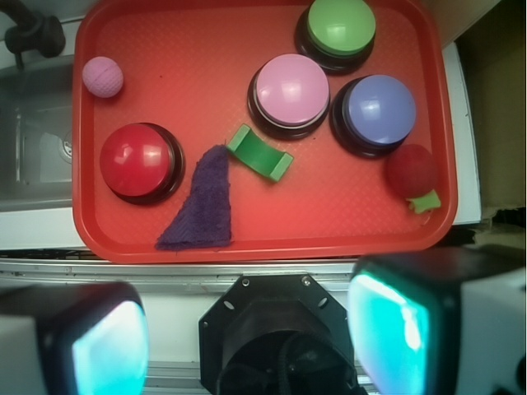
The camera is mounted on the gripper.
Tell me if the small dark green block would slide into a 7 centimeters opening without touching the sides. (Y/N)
Y
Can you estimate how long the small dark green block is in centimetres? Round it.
6 centimeters
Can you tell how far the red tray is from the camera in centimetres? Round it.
29 centimeters
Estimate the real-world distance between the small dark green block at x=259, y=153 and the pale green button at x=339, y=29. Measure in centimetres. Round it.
15 centimeters
